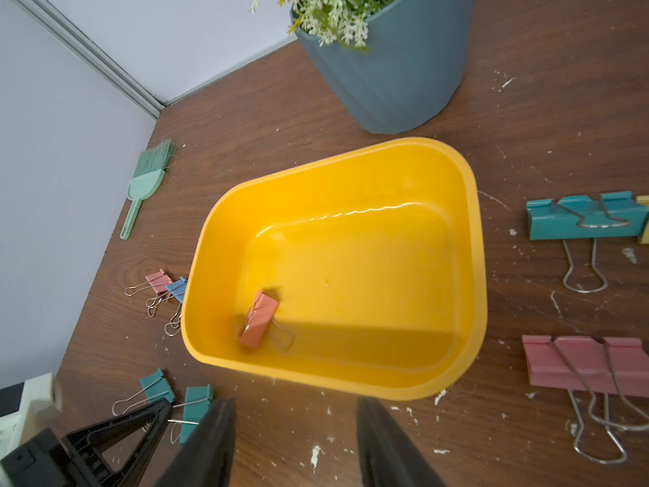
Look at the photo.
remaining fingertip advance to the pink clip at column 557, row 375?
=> Approx. 5.4 centimetres.
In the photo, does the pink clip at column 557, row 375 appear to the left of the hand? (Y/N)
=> N
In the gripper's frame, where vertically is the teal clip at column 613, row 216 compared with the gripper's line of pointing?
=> Should be 3.2 centimetres up.
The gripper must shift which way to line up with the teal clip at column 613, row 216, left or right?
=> Confirmed: right.
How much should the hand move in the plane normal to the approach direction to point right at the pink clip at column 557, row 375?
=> It's 15.6 centimetres right and 4.2 centimetres down.
